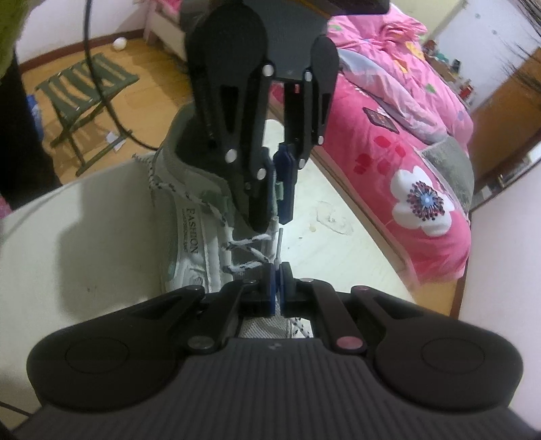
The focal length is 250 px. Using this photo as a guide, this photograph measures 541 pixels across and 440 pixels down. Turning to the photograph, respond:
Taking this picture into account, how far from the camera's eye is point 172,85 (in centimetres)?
119.9

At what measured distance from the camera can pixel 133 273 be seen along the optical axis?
209mm

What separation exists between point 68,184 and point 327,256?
329mm

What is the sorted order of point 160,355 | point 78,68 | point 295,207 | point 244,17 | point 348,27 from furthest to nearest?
point 348,27 → point 78,68 → point 295,207 → point 244,17 → point 160,355

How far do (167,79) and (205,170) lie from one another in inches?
54.25

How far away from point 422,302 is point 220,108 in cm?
150.9

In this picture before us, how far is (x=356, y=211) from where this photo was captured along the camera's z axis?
0.92 m

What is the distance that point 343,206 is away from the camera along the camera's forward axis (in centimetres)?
37.6

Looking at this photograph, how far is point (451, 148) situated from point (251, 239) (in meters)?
1.12

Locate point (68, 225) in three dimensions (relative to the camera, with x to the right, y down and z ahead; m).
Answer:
(-0.212, 0.014, 0.196)

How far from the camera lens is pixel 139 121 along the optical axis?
3.292 ft

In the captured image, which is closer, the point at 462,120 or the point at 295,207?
the point at 295,207

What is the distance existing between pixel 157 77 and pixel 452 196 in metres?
1.56

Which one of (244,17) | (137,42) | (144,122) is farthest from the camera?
(137,42)

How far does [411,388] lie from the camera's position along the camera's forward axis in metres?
0.04

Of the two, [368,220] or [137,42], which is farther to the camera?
[137,42]

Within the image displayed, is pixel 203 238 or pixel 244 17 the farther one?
pixel 203 238

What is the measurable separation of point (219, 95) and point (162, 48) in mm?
1792

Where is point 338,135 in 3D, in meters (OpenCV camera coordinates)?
(0.207, -0.243, 0.766)

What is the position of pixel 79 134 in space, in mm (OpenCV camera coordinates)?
(-882, -350, 850)

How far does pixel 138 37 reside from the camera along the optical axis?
1.37 meters

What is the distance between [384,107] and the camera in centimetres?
86.6

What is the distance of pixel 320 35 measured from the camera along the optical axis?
0.15m
